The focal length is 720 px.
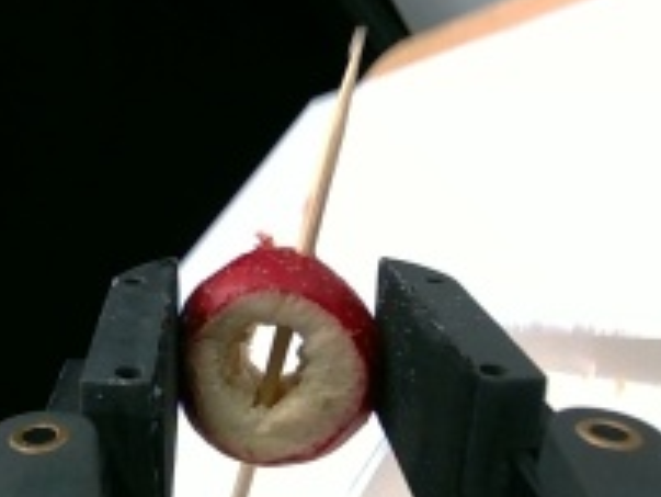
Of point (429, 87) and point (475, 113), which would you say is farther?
point (429, 87)

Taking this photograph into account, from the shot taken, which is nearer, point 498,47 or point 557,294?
point 557,294

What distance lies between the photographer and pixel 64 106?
4.323 feet

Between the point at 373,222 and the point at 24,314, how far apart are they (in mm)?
1055

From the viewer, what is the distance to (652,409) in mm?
199

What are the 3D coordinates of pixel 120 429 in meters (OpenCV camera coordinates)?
(-0.021, 0.018, 0.068)

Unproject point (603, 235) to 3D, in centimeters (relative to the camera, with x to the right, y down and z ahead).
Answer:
(9.3, -0.4, 26.8)

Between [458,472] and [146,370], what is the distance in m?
0.03

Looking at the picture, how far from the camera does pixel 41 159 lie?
128.7 centimetres

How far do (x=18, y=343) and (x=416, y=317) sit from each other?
4.306 ft

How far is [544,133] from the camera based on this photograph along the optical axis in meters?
0.35

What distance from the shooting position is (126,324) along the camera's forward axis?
81 mm

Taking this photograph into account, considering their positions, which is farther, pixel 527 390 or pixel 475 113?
pixel 475 113

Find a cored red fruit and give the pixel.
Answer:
(277, 360)

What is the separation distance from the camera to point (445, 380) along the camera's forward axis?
79mm

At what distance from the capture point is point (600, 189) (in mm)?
288

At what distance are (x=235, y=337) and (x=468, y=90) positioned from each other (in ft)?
1.25

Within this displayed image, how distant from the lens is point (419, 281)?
9.4 centimetres
